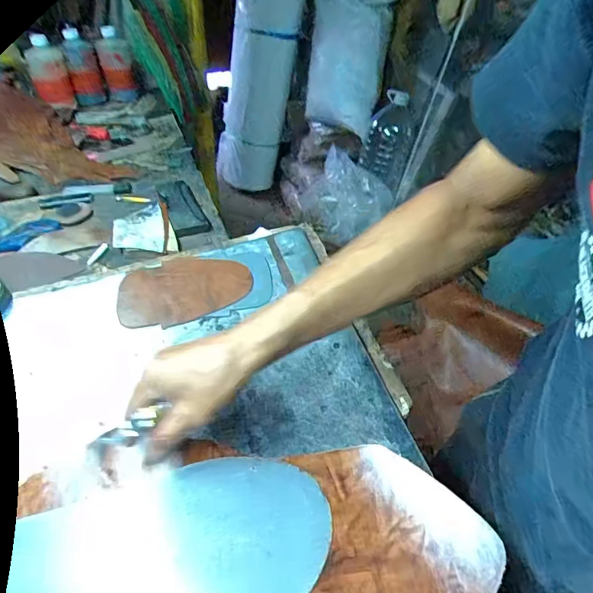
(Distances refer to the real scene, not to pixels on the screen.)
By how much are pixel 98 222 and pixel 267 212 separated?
1.50m

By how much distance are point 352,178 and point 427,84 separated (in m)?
0.43

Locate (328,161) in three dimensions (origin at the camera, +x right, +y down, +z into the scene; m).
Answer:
(0.137, -0.574, 1.882)

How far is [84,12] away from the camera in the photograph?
1.15 metres

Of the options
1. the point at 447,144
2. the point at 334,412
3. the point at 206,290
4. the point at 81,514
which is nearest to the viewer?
the point at 81,514

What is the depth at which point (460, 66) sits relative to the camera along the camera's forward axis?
1578 mm

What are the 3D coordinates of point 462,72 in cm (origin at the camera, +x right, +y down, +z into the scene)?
(59.2, -79.9, 158.4)

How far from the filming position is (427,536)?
1.174 ft

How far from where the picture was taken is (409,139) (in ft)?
5.73

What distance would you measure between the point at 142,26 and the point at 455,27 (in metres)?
1.04

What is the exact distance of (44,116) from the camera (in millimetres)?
841

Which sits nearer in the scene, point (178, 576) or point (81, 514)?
point (178, 576)

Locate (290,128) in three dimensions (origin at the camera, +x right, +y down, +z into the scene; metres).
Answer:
(-0.028, -0.814, 2.149)

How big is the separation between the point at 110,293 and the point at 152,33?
2.338 feet

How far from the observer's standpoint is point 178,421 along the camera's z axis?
35.0 cm

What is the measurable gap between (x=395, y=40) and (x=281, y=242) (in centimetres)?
169.8

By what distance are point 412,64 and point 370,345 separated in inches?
77.21

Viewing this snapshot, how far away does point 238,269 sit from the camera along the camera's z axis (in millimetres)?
573

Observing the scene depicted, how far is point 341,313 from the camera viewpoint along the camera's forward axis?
37.0 centimetres

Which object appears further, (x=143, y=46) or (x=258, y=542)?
(x=143, y=46)

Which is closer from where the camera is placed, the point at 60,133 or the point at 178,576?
the point at 178,576

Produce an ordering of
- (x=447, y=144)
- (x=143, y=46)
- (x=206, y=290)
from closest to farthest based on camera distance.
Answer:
(x=206, y=290)
(x=143, y=46)
(x=447, y=144)

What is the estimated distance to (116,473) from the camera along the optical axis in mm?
400
